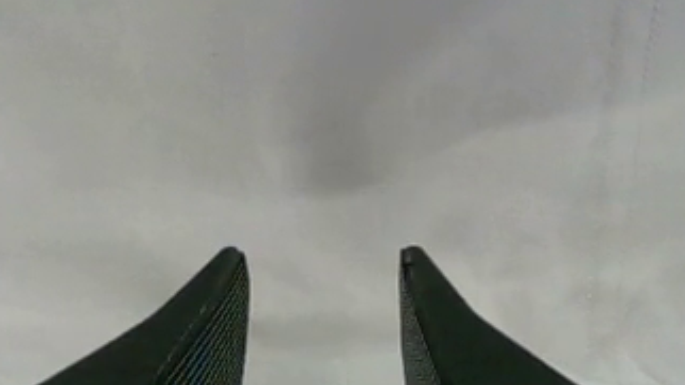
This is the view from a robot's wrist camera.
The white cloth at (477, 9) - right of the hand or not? yes
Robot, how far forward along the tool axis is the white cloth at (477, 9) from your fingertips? The white cloth at (477, 9): 1.4 inches.
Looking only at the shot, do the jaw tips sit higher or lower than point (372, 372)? In the shot, the jaw tips appear higher than point (372, 372).
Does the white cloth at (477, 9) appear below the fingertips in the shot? No.
